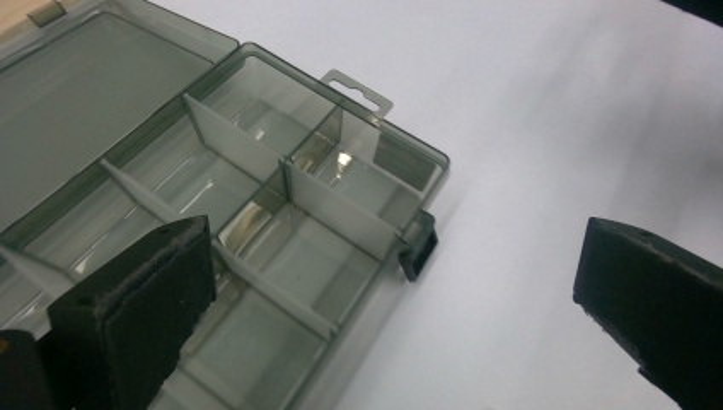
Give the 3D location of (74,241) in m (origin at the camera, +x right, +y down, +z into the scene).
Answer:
(-0.144, 0.018, 0.184)

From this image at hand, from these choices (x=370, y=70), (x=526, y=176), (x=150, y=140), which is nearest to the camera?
(x=150, y=140)

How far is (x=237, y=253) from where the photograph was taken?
0.622 ft

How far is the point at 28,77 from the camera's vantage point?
0.220m

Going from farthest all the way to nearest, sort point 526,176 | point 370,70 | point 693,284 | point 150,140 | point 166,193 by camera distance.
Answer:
point 370,70, point 526,176, point 166,193, point 150,140, point 693,284

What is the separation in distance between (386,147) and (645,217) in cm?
17.5

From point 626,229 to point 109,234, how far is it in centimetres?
21.5

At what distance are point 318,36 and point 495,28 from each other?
0.473 ft

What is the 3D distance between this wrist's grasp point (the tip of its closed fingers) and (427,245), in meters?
0.084

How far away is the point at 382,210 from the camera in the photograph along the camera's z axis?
0.698ft

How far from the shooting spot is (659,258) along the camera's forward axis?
0.069 meters

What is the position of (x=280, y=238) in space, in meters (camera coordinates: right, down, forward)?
(-0.043, 0.018, 0.197)

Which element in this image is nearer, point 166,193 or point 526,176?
point 166,193

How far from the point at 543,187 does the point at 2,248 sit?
27.1 cm

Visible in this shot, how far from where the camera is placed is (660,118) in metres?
0.275

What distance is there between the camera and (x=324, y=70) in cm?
25.7

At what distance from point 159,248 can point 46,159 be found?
19.1 cm

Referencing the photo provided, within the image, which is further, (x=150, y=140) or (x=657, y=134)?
(x=657, y=134)

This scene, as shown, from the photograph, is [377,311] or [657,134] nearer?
[377,311]

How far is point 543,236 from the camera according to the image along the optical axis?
0.719 ft

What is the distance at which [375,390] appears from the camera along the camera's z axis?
17.2 cm

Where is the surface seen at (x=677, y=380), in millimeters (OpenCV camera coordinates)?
(57, 31, 66)

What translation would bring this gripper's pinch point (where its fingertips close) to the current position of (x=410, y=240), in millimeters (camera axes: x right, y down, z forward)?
(13, 9, 58)

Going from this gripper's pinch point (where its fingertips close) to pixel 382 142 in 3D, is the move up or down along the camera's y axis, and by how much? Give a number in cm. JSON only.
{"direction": "up", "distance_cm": 4.1}

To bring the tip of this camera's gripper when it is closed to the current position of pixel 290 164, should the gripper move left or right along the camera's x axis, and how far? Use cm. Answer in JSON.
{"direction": "left", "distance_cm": 4.2}

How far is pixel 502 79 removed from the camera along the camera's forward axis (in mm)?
274

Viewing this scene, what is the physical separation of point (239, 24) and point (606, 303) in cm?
28.0
